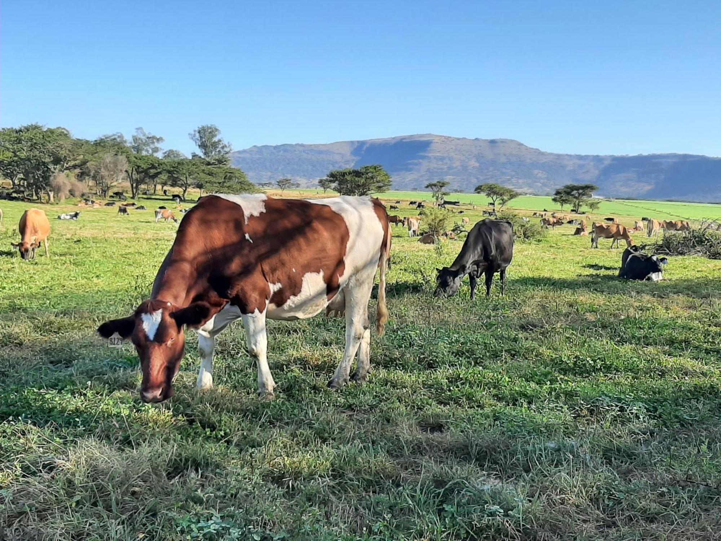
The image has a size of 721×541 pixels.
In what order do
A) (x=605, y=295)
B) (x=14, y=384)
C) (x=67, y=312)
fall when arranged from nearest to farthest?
(x=14, y=384) < (x=67, y=312) < (x=605, y=295)

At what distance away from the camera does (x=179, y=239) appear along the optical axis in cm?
435

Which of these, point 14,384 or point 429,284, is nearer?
point 14,384

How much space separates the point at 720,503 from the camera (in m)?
3.03

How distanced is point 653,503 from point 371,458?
179 centimetres

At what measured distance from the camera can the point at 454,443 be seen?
3.79m

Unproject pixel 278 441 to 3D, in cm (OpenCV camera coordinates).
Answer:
(-63, 131, 374)

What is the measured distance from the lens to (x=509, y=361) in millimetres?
5879

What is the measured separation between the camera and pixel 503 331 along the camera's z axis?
23.6 feet

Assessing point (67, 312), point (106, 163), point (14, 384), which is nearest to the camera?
point (14, 384)

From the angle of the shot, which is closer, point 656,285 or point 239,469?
point 239,469

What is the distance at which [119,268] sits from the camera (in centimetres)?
1325

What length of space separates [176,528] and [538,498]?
2.17 m

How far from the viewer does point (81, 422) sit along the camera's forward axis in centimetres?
387

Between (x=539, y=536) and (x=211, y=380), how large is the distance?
3.28 meters

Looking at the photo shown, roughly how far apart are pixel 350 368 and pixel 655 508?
10.7 feet

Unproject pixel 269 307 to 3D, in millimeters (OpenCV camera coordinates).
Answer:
(-891, 365, 4781)

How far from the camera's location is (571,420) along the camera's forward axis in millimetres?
4242

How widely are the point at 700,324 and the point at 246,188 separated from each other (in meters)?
59.6

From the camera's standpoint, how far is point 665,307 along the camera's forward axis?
29.5 ft

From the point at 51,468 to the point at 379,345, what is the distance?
12.9ft

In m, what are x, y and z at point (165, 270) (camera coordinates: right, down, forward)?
(-1.66, 0.00, 4.15)

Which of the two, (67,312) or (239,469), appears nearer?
(239,469)
